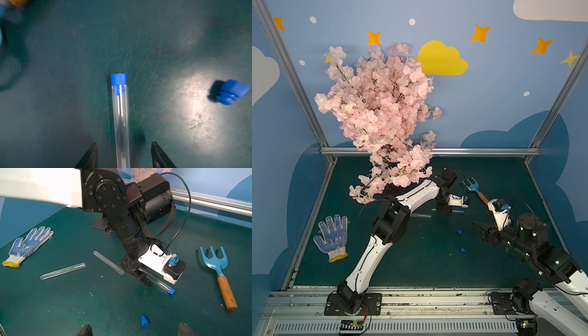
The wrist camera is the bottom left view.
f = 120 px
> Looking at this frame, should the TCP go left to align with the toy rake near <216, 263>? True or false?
False.
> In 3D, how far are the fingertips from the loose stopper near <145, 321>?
22.5 centimeters.
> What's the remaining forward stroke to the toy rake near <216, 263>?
27.3 centimeters.
